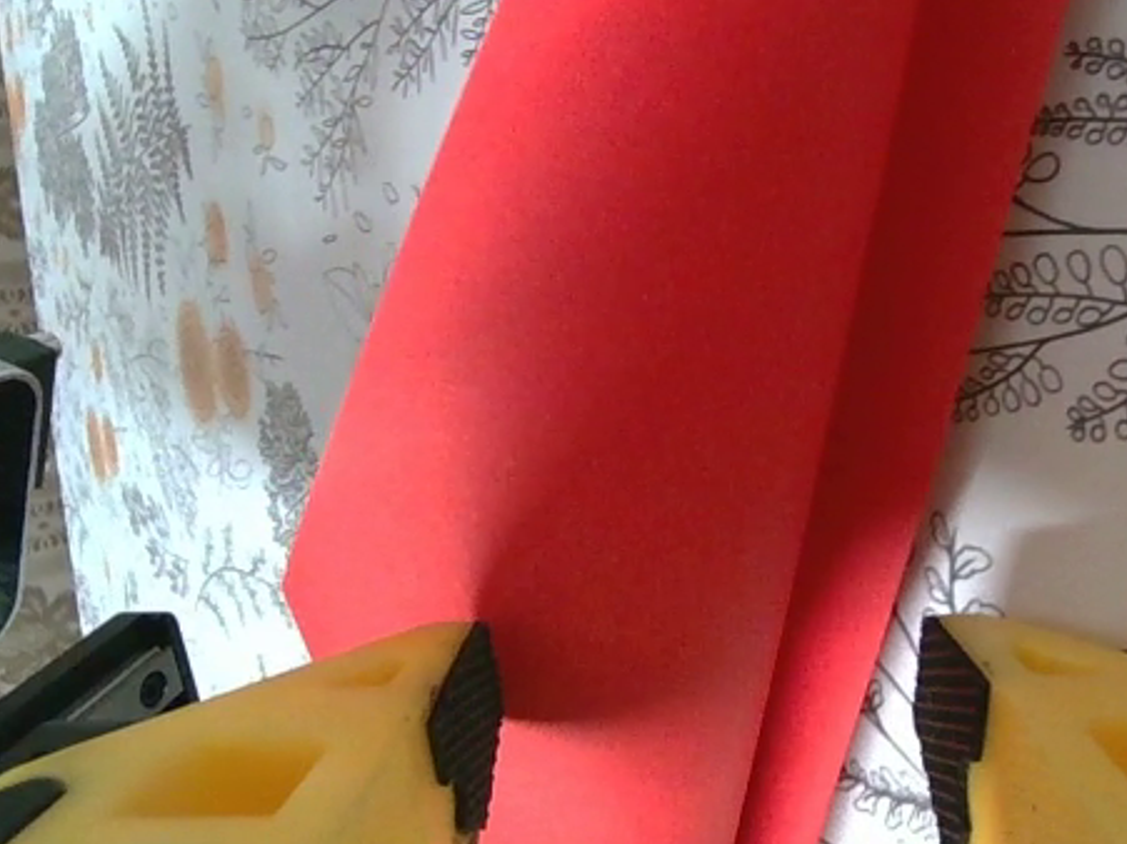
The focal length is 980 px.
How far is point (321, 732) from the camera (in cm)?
7.0
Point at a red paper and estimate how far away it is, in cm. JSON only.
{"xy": [575, 448], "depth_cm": 9.2}
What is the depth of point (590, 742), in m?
0.102
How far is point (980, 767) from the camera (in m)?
0.077
